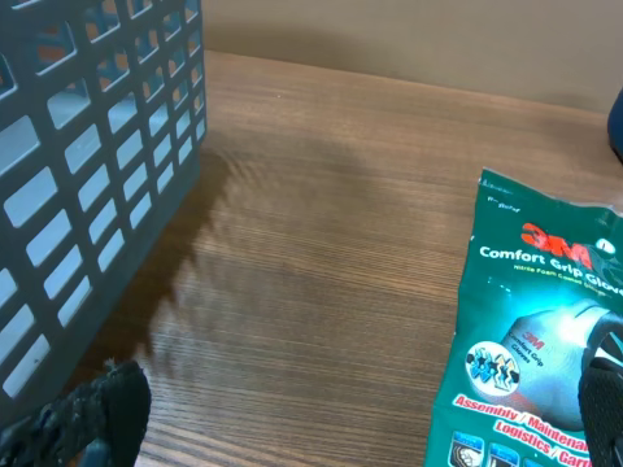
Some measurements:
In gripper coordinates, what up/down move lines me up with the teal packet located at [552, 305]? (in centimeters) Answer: Down by 9.1 cm
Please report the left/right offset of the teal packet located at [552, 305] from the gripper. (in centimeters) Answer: Right by 12.2 cm
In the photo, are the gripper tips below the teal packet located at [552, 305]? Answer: Yes
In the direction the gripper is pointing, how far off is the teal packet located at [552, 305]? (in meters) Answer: ~0.157 m
